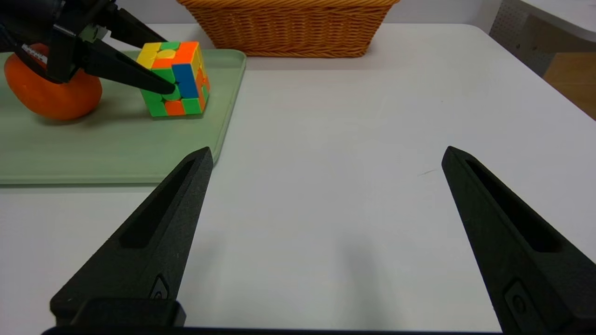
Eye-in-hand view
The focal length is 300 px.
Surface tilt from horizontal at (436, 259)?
Around 0°.
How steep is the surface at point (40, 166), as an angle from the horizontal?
Around 1°.
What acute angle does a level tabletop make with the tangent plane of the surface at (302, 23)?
Around 67°.
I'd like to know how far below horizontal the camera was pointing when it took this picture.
Around 43°.
